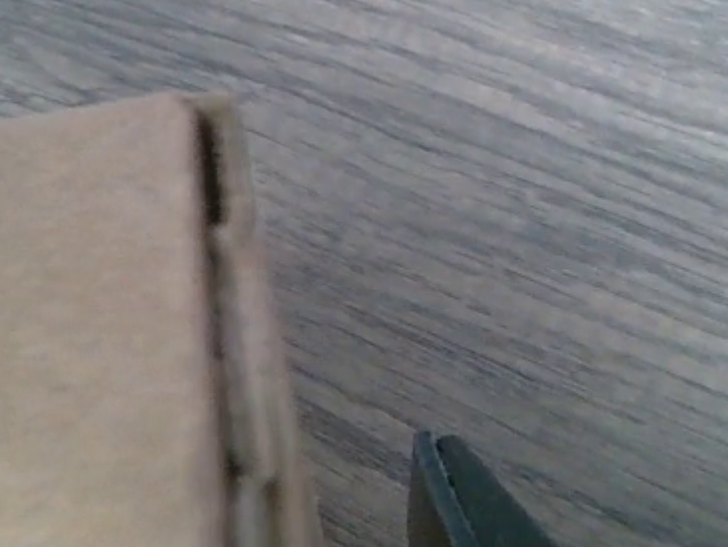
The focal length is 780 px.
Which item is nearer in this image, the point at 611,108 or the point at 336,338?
the point at 336,338

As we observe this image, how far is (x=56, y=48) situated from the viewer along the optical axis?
184 millimetres

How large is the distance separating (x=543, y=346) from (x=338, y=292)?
0.129ft

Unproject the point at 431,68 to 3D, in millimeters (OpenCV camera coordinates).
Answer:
(16, -48, 179)

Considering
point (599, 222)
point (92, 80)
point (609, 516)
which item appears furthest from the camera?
point (92, 80)

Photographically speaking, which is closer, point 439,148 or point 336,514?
point 336,514

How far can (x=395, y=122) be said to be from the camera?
0.171 meters

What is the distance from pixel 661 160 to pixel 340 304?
0.075m

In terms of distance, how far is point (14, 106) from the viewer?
17.5 cm

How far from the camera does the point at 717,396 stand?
0.141 m

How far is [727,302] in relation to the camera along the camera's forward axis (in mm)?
149

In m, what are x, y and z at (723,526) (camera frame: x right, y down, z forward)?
(0.057, 0.040, 0.130)

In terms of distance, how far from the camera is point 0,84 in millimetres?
179

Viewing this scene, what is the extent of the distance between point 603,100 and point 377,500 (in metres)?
0.100

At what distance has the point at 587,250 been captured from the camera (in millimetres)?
155

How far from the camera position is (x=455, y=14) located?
0.187 meters

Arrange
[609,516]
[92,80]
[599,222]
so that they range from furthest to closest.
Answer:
[92,80] > [599,222] > [609,516]

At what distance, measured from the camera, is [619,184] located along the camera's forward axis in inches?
6.39

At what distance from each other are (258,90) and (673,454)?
0.112 metres

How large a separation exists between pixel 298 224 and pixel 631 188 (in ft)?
0.225

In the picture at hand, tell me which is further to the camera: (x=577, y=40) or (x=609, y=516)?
(x=577, y=40)

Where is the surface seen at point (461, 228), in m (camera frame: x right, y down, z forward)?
(0.019, -0.009, 0.158)
